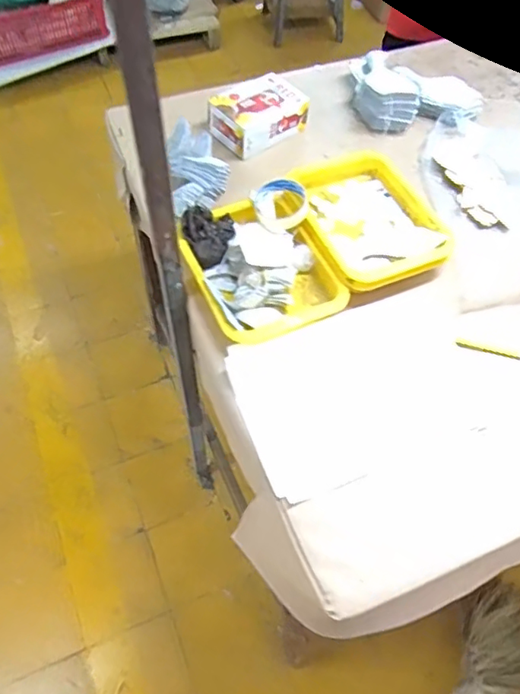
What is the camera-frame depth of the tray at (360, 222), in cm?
90.2
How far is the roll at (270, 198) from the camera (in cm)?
88.6
